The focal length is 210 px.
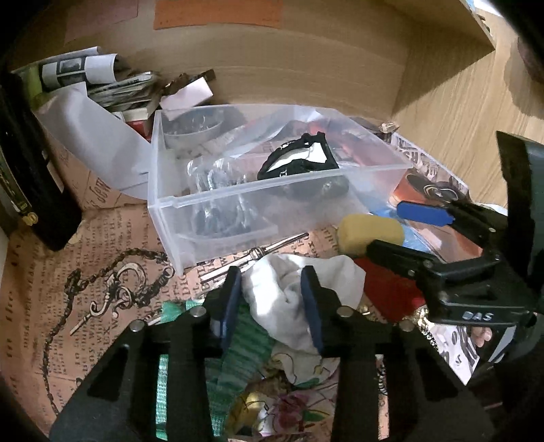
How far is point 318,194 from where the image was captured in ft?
0.519

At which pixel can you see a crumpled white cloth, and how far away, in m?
(295, 289), 0.111 m

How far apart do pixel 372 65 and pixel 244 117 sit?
0.324 m

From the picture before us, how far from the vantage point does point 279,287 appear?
11.0 centimetres

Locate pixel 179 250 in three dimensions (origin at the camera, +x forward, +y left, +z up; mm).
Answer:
(133, 63, -21)

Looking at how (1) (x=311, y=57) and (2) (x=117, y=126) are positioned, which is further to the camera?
(1) (x=311, y=57)

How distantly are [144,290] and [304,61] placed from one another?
412mm

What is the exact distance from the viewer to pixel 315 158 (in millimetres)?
259

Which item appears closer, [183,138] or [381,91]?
[183,138]

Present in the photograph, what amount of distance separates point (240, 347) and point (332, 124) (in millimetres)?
318

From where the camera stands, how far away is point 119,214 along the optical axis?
0.595ft

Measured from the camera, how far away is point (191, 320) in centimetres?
6.9

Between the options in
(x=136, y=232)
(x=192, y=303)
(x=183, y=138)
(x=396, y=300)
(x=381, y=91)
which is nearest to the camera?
(x=192, y=303)

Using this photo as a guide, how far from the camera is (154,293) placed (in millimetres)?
138

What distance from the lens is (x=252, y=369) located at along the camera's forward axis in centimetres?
9.0

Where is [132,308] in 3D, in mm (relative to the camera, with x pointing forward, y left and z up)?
(123, 107, -69)

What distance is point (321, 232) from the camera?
0.199 meters

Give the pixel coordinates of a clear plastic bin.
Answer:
[238,193]

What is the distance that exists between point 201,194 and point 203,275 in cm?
7.8
